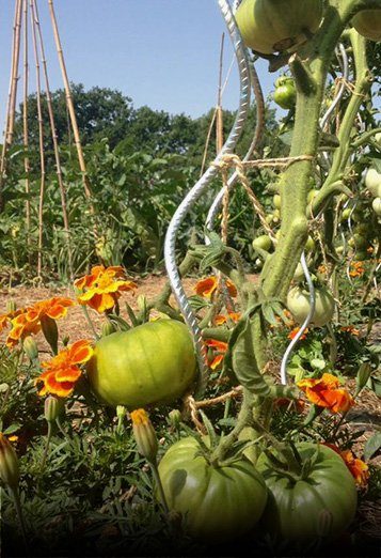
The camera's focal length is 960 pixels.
- Estimate the actual length of the orange marigold flower at pixel <34, 318>. Measure in centimetres. No need to be exact.
= 6
- Give an estimate of the overall length of the yellow marigold flower at pixel <64, 369>. Measure in centimetres. No need to be exact.
= 5
- Give an estimate of the overall length of the large green tomato at pixel <143, 365>. Measure in centimetres. No need to be exact.
= 9
